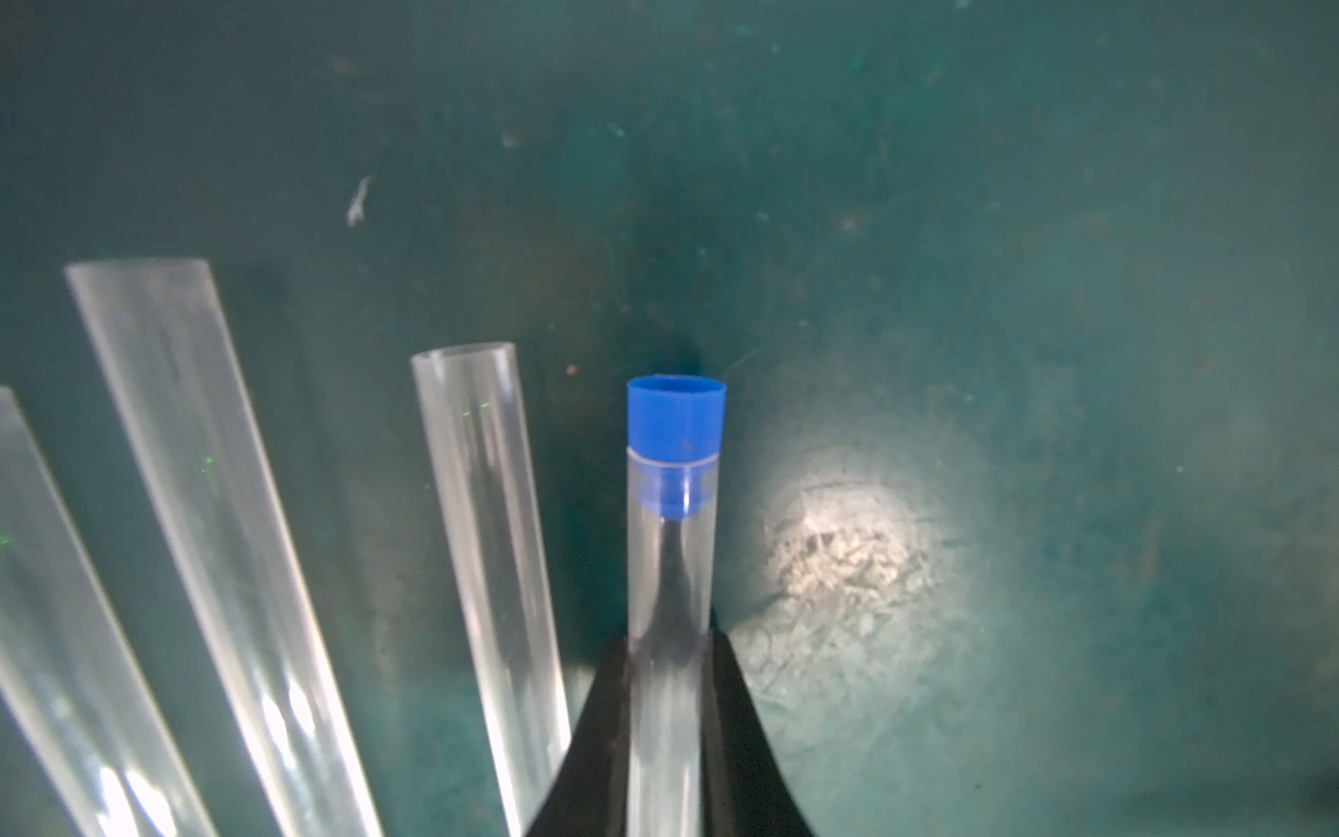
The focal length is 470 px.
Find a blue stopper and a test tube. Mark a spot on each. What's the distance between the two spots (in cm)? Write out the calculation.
Blue stopper: pixel (676, 405), depth ≈ 7.1 cm
Test tube: pixel (150, 309), depth ≈ 7.3 cm
Offset across the image ≈ 8.3 cm
Depth offset = 7.3 - 7.1 = 0.2 cm
Distance = sqrt(offset across the image^2 + depth offset^2) = sqrt(8.3^2 + 0.2^2) = 8.3 cm
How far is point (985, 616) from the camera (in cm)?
9.0
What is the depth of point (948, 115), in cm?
7.0
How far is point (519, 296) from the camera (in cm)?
7.6
